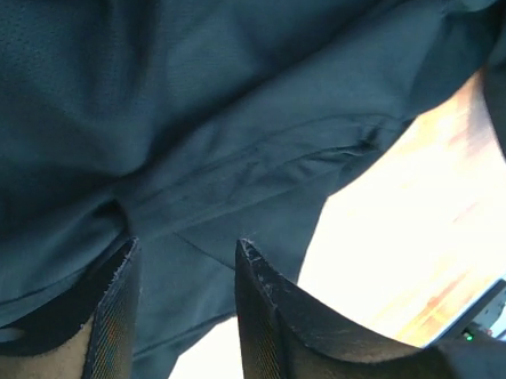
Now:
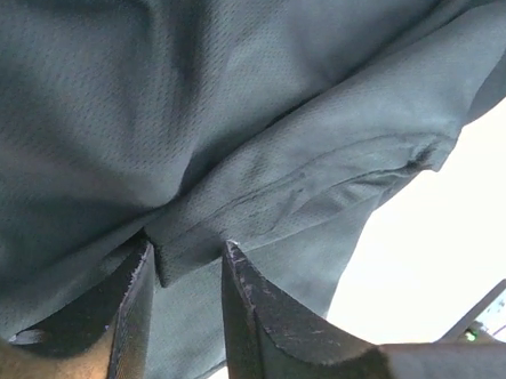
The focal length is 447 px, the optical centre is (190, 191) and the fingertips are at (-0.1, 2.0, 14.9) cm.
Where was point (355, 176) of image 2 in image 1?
[310, 153]
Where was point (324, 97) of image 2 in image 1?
[275, 81]
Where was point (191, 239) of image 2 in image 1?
[156, 203]
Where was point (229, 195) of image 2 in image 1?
[190, 166]
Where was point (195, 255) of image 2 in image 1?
[161, 218]
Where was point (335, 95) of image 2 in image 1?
[284, 79]
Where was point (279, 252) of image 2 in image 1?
[241, 220]
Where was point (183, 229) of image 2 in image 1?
[148, 194]
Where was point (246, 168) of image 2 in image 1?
[205, 142]
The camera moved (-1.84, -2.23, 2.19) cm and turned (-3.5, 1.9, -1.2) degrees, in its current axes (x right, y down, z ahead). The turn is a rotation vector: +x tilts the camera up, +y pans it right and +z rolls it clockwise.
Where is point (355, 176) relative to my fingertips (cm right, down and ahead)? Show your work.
In image 1: (310, 153)
Lens distortion: small
Without the rotation = (310, 153) rotated by (3.5, -1.9, 1.2) degrees = (296, 128)
Parallax in x = 296 - 355 = -59 px
Pixels from centre = 296 - 190 = 106 px
Depth = (focal length × move right - pixels from centre × move ahead) / parallax = (447 × (-1.84) - 106 × 2.19) / (-59) = (-822.48 - 232.14) / (-59) = -1054.62 / (-59) = 17.9 cm
Right of the camera = (x - centre x) × depth / focal length = (355 - 190) × 17.9 / 447 = 6.6 cm
Down from the camera = (y - centre y) × depth / focal length = (176 - 191) × 17.9 / 447 = -0.6 cm
Offset = (right, down, depth) - fingertips = (6.6, -0.6, 17.9) - (-0.1, 2.0, 14.9) = (6.7, -2.6, 3.0) cm
Would the fingertips close on that exact spot? no
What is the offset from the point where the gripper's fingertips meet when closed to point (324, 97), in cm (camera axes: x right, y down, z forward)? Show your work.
In image 1: (275, 81)
Lens distortion: small
Without the rotation = (275, 81) rotated by (3.5, -1.9, 1.2) degrees = (264, 54)
Parallax in x = 264 - 324 = -60 px
Pixels from centre = 264 - 190 = 74 px
Depth = (focal length × move right - pixels from centre × move ahead) / parallax = (447 × (-1.84) - 74 × 2.19) / (-60) = (-822.48 - 162.06) / (-60) = -984.54 / (-60) = 16.4 cm
Right of the camera = (x - centre x) × depth / focal length = (324 - 190) × 16.4 / 447 = 4.9 cm
Down from the camera = (y - centre y) × depth / focal length = (97 - 191) × 16.4 / 447 = -3.4 cm
Offset = (right, down, depth) - fingertips = (4.9, -3.4, 16.4) - (-0.1, 2.0, 14.9) = (5.0, -5.4, 1.5) cm
Would the fingertips close on that exact spot? no
